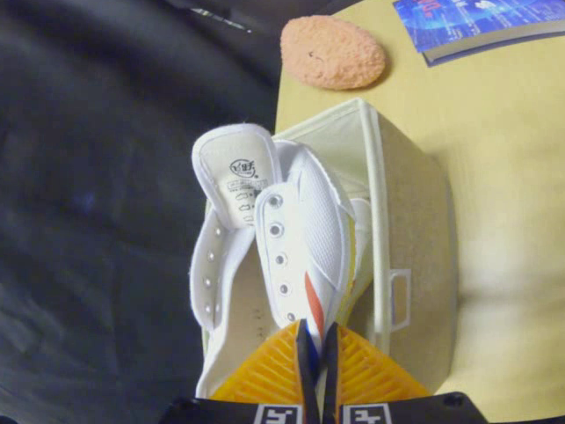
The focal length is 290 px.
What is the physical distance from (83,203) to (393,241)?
499mm

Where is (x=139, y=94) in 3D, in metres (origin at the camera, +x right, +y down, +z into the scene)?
(-0.302, -0.273, 0.495)

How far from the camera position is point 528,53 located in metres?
0.195

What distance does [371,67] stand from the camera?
1.054 feet

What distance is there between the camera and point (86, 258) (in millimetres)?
415

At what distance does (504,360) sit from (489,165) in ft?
0.774

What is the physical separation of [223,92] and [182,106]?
0.390 feet

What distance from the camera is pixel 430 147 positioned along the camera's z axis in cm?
29.7

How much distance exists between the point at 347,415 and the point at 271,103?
0.748m

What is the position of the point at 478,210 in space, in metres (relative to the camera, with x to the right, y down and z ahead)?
(0.198, -0.003, 0.245)

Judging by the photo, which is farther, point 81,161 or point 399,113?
point 81,161

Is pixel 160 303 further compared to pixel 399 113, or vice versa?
pixel 160 303

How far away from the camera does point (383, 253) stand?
140mm

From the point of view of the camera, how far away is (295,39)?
362mm

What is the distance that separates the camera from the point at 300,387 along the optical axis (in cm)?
8.5

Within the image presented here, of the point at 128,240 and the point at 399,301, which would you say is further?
the point at 128,240

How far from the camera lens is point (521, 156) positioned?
214mm

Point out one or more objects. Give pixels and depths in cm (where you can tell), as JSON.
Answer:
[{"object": "beige storage box", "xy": [409, 215], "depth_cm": 17.3}, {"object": "white canvas shoe", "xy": [300, 241]}, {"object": "blue book", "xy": [483, 12]}]
